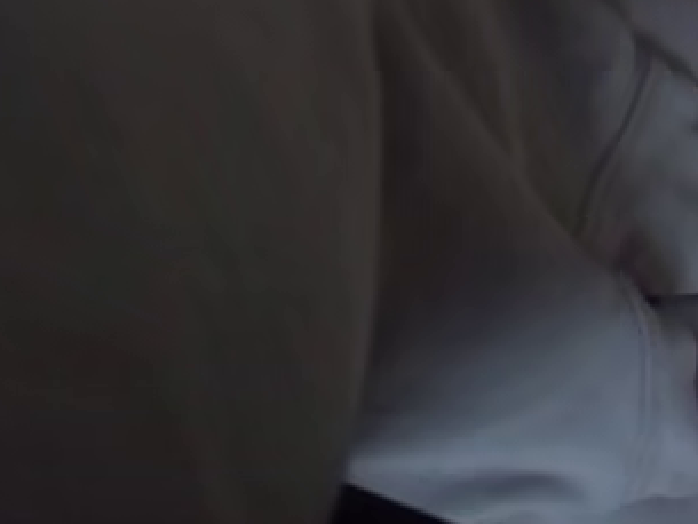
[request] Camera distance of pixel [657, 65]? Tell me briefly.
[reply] Along the camera's viewing axis, pixel [657, 65] is 177 mm out.
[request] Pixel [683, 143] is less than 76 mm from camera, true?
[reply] no
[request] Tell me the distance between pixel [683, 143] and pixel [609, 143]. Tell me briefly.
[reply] The segment joining pixel [683, 143] and pixel [609, 143] has a length of 22 mm.
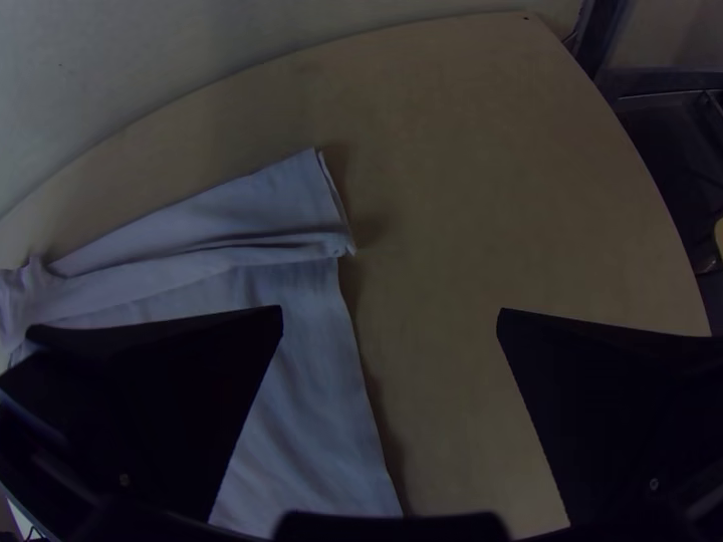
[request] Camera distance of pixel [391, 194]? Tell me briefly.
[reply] Along the camera's viewing axis, pixel [391, 194] is 284 mm out.
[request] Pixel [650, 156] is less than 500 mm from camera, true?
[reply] no
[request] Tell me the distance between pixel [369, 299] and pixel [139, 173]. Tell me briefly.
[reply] The segment joining pixel [369, 299] and pixel [139, 173] has a length of 324 mm.
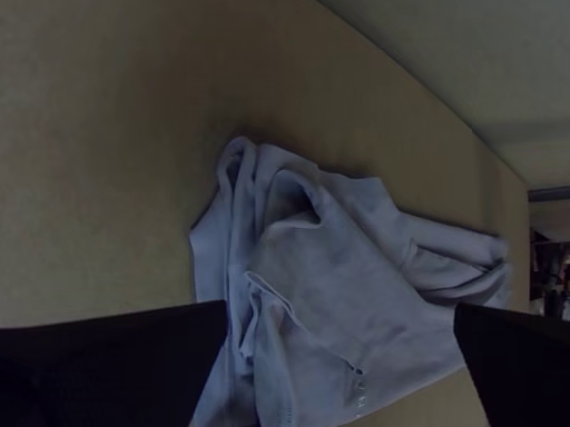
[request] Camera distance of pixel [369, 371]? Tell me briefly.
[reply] Along the camera's viewing axis, pixel [369, 371] is 330 mm out.
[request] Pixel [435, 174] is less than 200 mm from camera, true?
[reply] no
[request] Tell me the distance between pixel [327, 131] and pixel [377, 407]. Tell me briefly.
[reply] The segment joining pixel [327, 131] and pixel [377, 407] has a length of 268 mm.
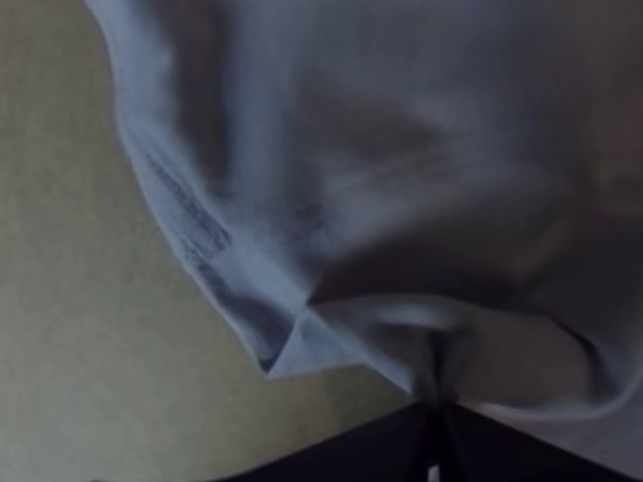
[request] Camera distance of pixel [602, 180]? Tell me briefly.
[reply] Along the camera's viewing axis, pixel [602, 180] is 112 mm out.
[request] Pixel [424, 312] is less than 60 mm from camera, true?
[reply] no
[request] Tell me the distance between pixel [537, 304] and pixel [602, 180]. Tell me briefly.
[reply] The segment joining pixel [537, 304] and pixel [602, 180] has a length of 35 mm.
